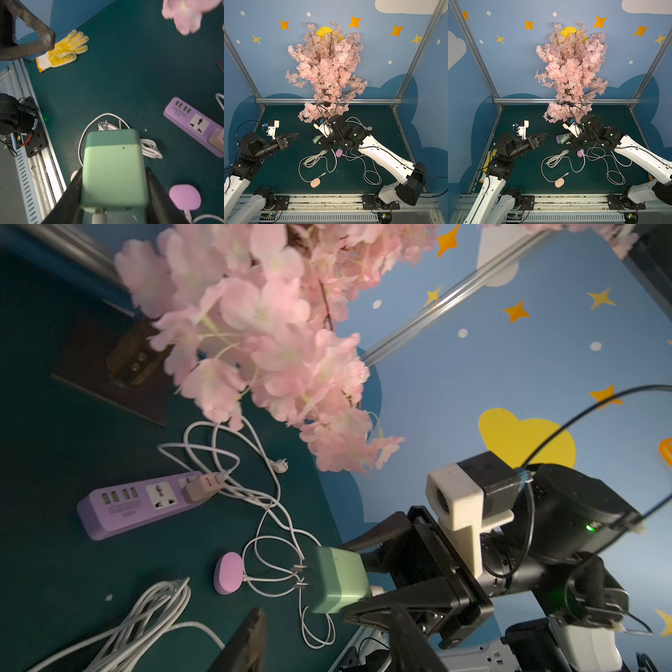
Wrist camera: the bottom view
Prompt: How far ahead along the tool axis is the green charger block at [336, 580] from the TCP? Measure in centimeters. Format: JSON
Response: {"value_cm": 5.9}

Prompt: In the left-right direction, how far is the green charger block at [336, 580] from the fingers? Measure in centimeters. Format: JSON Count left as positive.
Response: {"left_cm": -0.7}

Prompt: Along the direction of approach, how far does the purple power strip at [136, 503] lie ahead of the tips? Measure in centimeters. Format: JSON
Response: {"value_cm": 20.0}

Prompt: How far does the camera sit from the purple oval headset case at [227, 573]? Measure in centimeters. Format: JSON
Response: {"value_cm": 39.2}

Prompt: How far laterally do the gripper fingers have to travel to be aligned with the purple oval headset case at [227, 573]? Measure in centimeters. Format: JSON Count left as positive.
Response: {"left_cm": 15.5}

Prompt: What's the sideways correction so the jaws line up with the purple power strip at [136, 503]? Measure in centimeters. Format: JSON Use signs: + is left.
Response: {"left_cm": 23.8}

